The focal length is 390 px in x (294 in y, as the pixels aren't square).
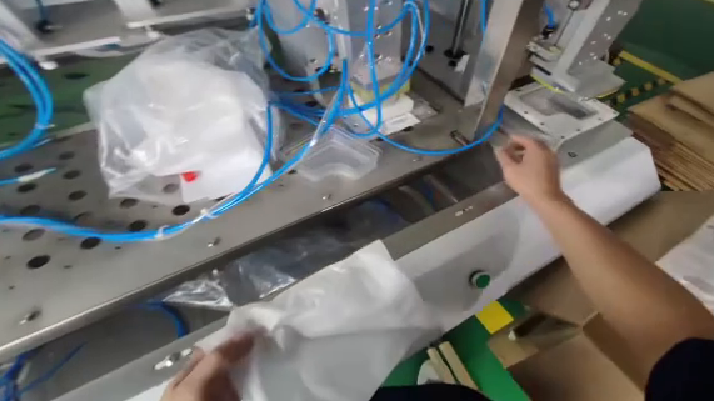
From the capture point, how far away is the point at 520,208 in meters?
0.59

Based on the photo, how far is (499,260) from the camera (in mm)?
592

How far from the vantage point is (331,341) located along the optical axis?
433 mm

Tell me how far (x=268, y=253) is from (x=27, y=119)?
50.9 cm

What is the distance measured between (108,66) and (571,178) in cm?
85.0

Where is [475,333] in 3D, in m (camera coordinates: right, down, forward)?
(0.444, 0.635, 1.575)

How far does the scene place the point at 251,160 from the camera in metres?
0.59

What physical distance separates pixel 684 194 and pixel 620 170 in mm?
207

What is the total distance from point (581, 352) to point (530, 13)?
53.9cm

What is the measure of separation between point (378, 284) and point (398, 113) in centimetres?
36.9

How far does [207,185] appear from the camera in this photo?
623 mm

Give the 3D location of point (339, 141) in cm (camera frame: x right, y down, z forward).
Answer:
(-2.8, -12.3, 63.1)

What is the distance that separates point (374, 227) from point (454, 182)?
291 millimetres

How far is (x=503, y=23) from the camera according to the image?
1.189ft

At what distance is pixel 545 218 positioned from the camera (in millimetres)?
464

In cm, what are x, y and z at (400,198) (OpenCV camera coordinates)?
(11.3, -0.7, 103.2)

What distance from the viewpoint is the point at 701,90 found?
1522 mm

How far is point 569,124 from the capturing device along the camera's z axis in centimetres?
58.7
